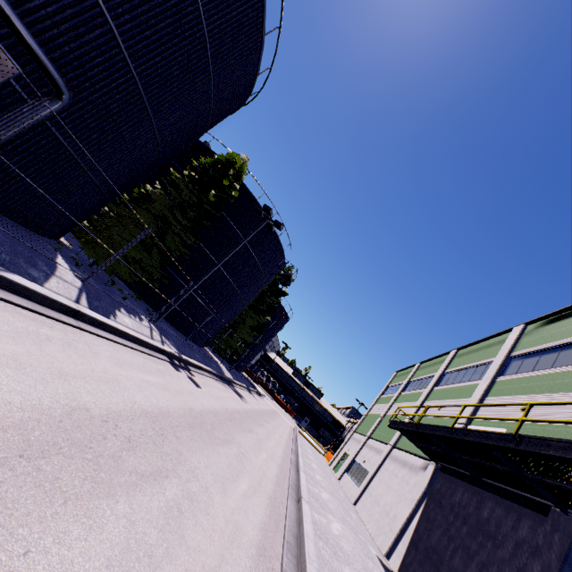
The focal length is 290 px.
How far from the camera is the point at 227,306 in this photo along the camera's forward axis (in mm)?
26766

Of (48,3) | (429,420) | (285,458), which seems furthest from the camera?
(429,420)

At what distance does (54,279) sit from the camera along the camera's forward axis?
28.6 ft

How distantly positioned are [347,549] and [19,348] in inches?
463

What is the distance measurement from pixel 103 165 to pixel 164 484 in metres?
11.3

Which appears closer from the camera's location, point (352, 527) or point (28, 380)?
point (28, 380)

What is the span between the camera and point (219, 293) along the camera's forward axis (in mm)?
25062

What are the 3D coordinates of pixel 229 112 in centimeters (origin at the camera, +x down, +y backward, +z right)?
(-960, -1579, -313)

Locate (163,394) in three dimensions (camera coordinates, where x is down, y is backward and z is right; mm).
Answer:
(2975, -7836, -3367)

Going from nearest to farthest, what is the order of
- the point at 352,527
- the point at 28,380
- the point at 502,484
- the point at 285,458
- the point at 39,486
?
the point at 39,486
the point at 28,380
the point at 502,484
the point at 352,527
the point at 285,458

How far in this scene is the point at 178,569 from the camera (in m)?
3.25

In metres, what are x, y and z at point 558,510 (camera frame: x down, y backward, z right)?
(6.35, -8.08, 7.69)

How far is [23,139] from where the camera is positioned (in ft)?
27.1

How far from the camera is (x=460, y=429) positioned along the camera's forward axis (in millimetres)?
9188

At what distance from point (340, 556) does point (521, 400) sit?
411 inches

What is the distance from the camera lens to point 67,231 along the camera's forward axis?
13.3m

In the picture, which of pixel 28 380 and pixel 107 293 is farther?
pixel 107 293

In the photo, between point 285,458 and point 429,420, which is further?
point 429,420

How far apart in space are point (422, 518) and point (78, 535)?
15.9m

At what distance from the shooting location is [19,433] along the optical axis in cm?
304

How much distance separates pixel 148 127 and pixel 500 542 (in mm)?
19074

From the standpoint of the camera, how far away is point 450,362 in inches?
962

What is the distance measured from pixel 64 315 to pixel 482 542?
1462 cm
